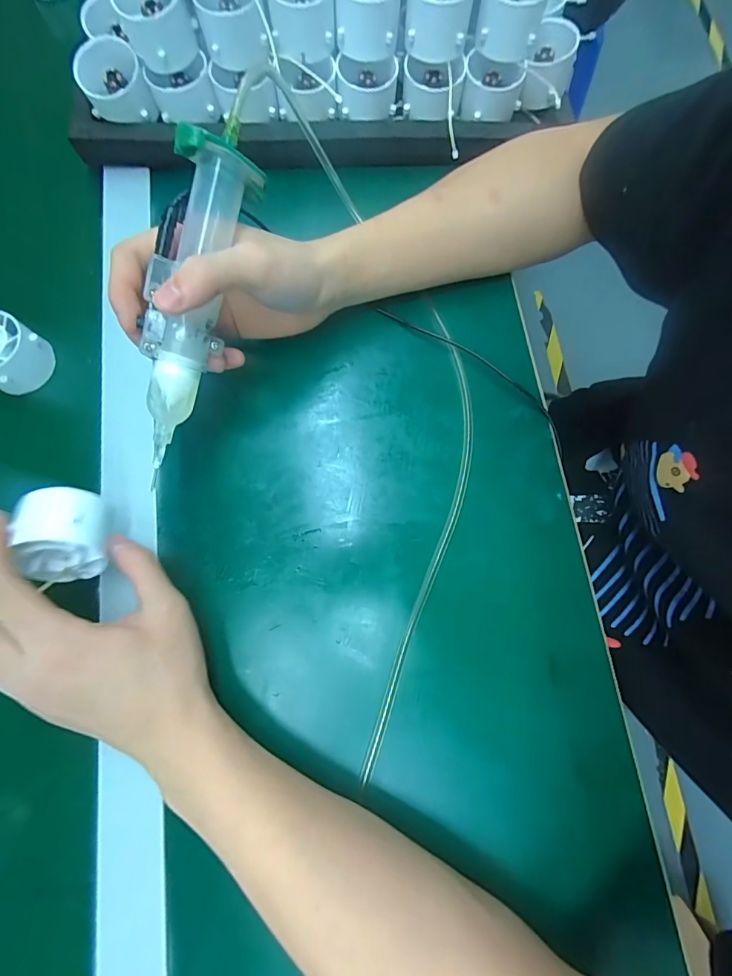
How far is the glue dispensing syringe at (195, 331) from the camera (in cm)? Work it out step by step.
Edges: (228, 124), (156, 473)
Physical size ≈ 20.1 cm
Size in pixels = √((228 - 156)² + (473 - 124)²) = 356 px
Focal length ≈ 430 px
Depth = focal length · physical size / size in pixels = 430 · 20.1 / 356 = 24.3 cm
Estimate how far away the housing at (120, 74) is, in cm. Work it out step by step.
Edges: (93, 38), (127, 124)
Physical size ≈ 7.5 cm
Size in pixels = √((127 - 93)² + (124 - 38)²) = 92 px
Depth = focal length · physical size / size in pixels = 430 · 7.5 / 92 = 35.1 cm
